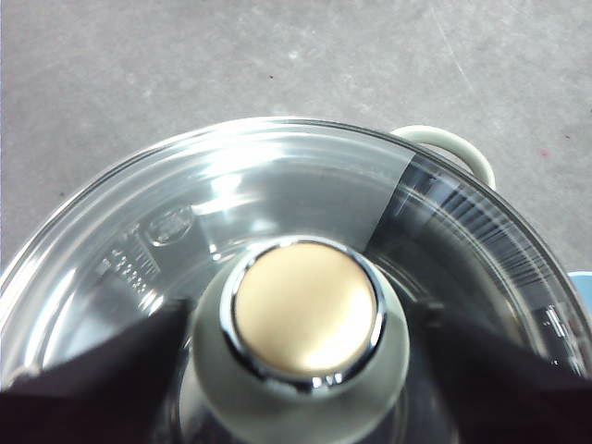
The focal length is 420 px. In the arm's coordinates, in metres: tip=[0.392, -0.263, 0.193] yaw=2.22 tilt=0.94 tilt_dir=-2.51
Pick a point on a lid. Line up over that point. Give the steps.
Lid: pixel (142, 240)
Where the gripper would land: (302, 307)
Offset right in the picture ≈ -0.077 m
Offset up in the picture ≈ 0.056 m
Picture right, in the arm's axes = (cos(yaw), sin(yaw)) = (cos(2.22), sin(2.22)) = (-0.605, 0.797)
Picture up, in the arm's axes = (-sin(yaw), cos(yaw)) = (-0.797, -0.605)
Move = offset right × picture right + offset up × picture up = -0.077 × (-0.605, 0.797) + 0.056 × (-0.797, -0.605) = (0.002, -0.095) m
Goal = tip + move = (0.392, -0.263) + (0.002, -0.095) = (0.394, -0.358) m
Length of the move = √(0.002² + (-0.095)²) = 0.095 m
Lined up already (within 0.02 m)? 0.095 ≥ 0.02, so no
